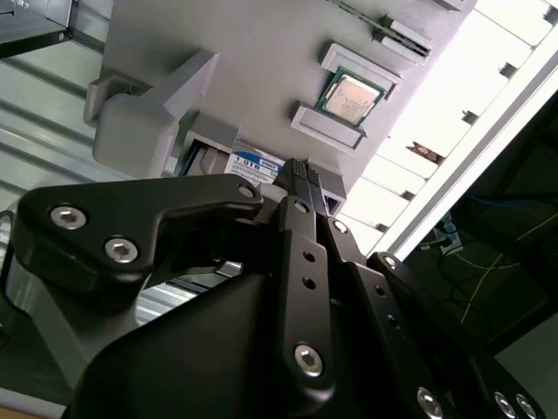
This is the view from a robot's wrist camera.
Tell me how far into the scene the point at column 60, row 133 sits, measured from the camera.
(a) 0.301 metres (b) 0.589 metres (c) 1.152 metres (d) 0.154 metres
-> a
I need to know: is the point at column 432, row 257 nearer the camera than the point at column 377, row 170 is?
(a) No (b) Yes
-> a
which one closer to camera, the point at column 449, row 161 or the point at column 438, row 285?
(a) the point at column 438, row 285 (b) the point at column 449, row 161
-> b
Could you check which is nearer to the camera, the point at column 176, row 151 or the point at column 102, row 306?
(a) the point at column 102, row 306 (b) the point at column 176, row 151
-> a
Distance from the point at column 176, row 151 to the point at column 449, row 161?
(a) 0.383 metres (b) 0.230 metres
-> b
